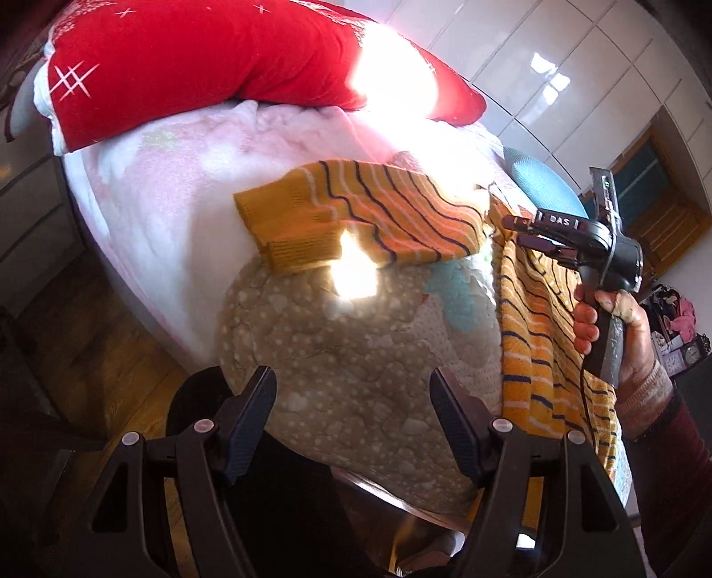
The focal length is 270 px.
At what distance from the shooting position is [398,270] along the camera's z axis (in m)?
0.18

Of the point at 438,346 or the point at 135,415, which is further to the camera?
the point at 135,415

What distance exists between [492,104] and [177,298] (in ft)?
7.51

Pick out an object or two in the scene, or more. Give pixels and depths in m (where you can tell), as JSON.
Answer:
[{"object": "pink blanket", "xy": [156, 199], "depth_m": 0.150}, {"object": "outstretched sleeve", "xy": [356, 222], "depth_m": 0.167}, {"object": "red pillow", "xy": [201, 66]}]

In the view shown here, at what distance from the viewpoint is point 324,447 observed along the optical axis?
14.8 cm

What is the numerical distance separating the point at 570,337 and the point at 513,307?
18.2 cm

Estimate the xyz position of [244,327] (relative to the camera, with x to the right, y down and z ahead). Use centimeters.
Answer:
(-6.1, 1.7, 14.3)

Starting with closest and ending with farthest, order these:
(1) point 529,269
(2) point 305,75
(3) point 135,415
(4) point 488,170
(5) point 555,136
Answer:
(2) point 305,75
(1) point 529,269
(3) point 135,415
(4) point 488,170
(5) point 555,136

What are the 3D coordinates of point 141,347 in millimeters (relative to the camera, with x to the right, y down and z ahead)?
(-474, 112, 471)

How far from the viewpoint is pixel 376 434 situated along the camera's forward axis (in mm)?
158

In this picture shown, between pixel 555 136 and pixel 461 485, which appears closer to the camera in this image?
pixel 461 485

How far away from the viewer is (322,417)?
0.494 feet

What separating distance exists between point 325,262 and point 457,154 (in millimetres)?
486

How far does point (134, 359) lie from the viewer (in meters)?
0.45

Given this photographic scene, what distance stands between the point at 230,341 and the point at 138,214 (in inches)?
5.44

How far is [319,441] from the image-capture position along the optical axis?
0.15 m

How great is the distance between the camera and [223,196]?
0.16 metres

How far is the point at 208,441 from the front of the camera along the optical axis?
64mm
